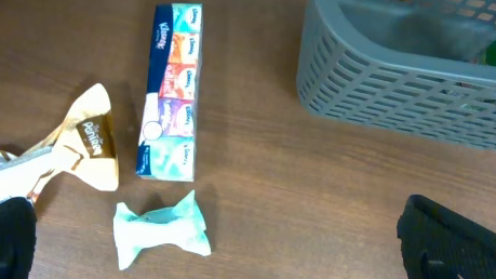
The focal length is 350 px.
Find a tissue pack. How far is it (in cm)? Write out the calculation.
Pixel: (168, 131)
Edge pixels: (147, 90), (196, 93)
Size in the image = √((196 − 147)² + (93 − 90)²) = 49 px
Physical size ≈ 6.9 cm
Depth = focal length × physical size / size in the image = 350 × 6.9 / 49 = 49.3 cm
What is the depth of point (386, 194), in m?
0.52
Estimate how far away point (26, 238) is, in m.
0.09
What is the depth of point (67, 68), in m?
0.56
